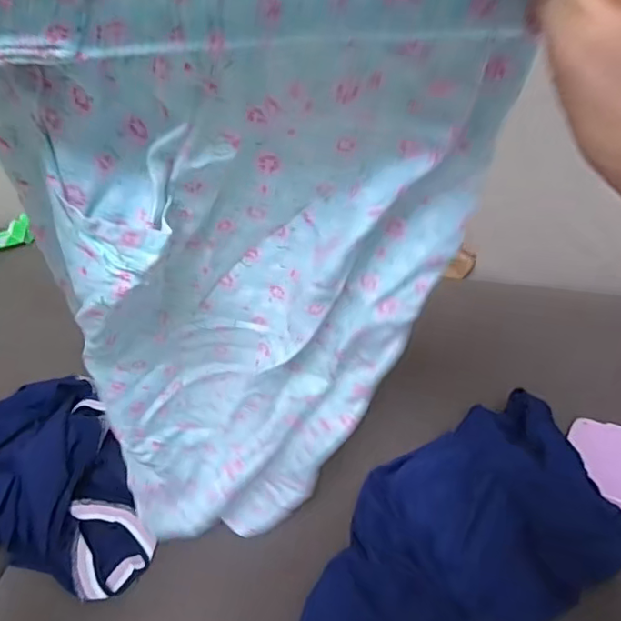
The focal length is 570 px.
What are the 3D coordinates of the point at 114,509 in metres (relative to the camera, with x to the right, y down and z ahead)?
(-0.207, 0.209, 0.557)

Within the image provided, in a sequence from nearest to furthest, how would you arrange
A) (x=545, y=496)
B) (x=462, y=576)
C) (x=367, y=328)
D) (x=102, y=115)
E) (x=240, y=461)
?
(x=102, y=115), (x=367, y=328), (x=240, y=461), (x=462, y=576), (x=545, y=496)

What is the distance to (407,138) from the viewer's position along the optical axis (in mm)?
269

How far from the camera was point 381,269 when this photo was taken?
13.17 inches

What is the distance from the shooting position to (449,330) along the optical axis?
1021 mm

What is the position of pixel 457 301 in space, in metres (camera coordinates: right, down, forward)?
(0.242, -0.010, 1.023)

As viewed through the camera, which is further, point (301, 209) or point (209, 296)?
point (209, 296)

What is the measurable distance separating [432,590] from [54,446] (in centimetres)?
41.5

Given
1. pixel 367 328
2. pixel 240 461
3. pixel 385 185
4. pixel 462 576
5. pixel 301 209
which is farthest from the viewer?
pixel 462 576

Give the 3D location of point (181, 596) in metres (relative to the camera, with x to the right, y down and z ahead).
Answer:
(-0.126, 0.277, 0.516)

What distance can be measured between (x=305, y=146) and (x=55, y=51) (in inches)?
4.87

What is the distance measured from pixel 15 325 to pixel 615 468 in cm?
76.8

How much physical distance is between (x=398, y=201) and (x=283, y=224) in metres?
0.06

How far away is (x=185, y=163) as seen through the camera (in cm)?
25.2

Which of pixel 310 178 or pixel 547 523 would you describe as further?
pixel 547 523

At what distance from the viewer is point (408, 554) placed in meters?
0.53

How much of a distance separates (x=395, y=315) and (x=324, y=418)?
0.12 m

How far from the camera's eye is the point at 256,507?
21.68 inches

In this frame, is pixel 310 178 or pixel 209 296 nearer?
pixel 310 178

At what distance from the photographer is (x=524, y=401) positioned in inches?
25.21

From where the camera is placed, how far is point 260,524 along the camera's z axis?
544mm

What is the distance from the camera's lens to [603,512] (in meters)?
0.57
